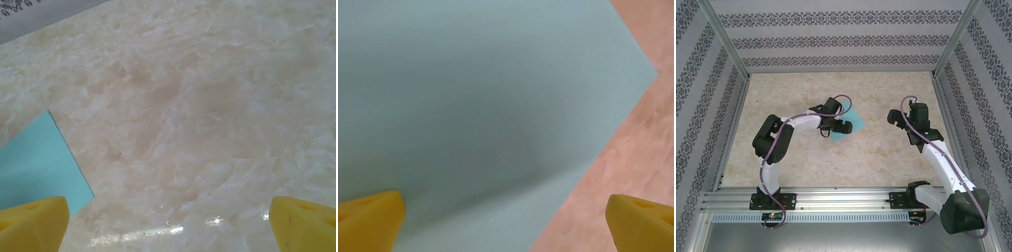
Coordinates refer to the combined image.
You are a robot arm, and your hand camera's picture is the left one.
- the sheet seen at column 37, row 163 along-axis offset from the fingertips (meters): 0.19
